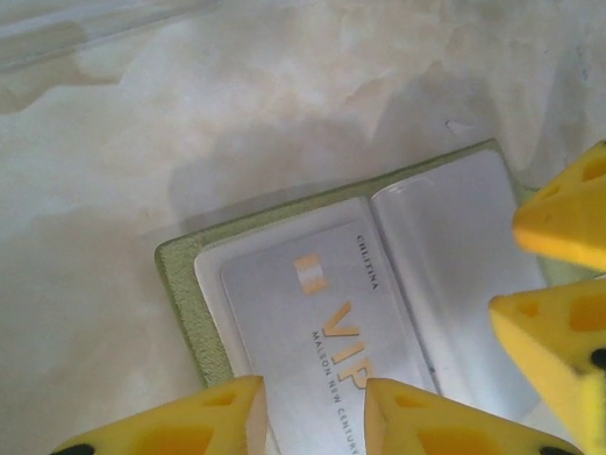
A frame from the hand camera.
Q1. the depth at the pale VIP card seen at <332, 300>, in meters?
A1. 0.141 meters

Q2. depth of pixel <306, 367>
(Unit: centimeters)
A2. 13.2 centimeters

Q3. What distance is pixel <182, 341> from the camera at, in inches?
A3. 5.1 inches

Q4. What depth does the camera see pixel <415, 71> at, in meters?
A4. 0.191 meters

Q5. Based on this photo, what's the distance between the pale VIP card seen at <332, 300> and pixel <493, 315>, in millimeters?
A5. 47 millimeters

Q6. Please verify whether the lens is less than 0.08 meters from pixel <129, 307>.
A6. no

